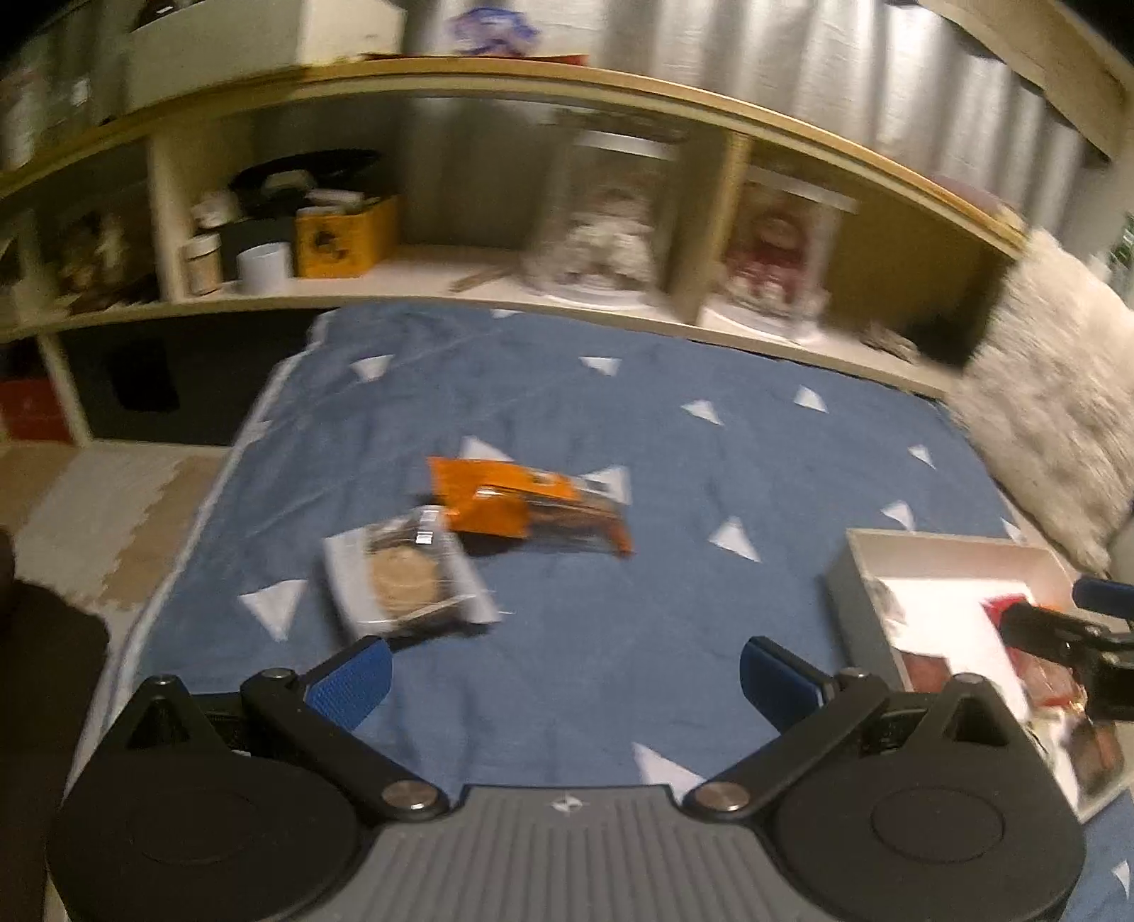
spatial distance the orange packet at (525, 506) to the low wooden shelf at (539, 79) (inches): 17
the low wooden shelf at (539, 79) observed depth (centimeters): 40
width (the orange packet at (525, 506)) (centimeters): 5
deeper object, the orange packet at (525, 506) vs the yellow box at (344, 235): yellow box
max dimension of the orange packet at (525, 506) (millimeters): 127
